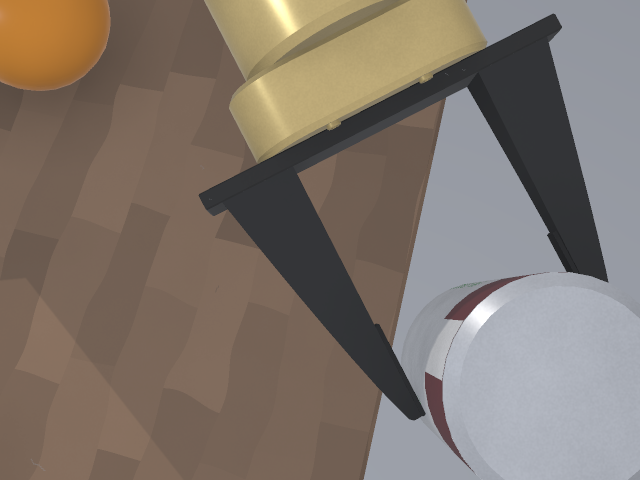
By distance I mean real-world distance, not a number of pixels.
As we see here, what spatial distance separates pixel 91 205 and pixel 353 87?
190 mm

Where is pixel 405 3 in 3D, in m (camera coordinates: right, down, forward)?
(0.028, -0.076, 0.306)

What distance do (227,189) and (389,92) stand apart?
0.06 meters

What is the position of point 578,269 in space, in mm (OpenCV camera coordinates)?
(87, 10, 317)

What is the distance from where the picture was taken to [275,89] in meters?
0.30

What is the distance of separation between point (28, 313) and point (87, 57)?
12.2 cm

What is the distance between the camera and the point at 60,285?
1.416 ft

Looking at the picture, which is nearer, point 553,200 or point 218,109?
point 553,200

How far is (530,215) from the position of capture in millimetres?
1278

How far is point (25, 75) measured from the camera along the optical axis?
43.4 cm

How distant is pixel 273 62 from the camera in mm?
305

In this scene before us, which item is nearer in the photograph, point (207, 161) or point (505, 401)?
point (505, 401)

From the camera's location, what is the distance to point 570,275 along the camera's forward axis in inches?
10.38

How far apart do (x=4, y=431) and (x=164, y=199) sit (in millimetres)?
127

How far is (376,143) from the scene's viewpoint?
466 millimetres

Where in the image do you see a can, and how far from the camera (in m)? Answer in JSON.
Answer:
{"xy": [532, 376], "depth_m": 0.258}

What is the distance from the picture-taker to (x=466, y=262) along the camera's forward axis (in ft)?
4.09
